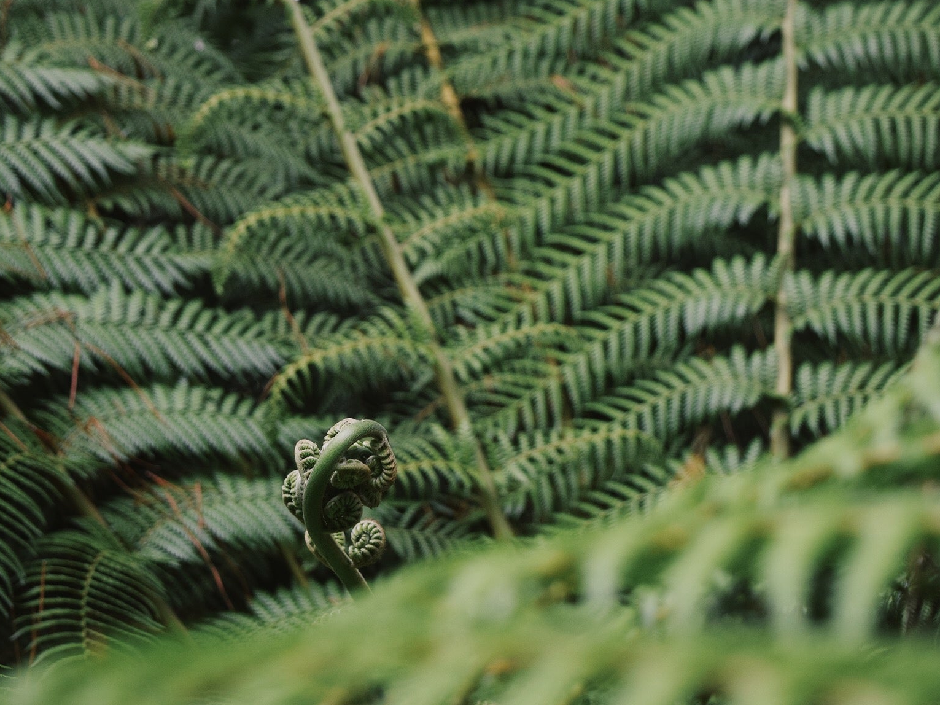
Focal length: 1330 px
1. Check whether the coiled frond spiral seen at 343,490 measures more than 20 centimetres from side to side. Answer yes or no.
no
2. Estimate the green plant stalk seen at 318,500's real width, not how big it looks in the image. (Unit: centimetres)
1.3 centimetres
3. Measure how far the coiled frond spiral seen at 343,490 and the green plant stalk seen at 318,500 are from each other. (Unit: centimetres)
3.1 centimetres
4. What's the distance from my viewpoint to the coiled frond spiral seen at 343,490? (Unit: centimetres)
92.3 centimetres
